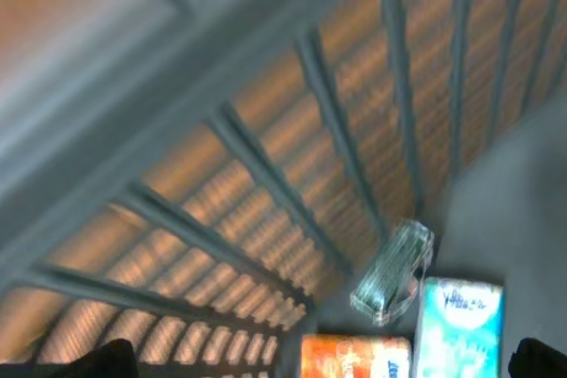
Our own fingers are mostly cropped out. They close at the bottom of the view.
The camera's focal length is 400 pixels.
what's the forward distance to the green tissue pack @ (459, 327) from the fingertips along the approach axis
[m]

roughly 0.125 m

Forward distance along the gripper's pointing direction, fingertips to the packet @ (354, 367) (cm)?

roughly 12.2 cm

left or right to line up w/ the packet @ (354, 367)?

right

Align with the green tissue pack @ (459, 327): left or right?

right

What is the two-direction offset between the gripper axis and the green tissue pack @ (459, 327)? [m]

right: 0.088 m and down: 0.097 m

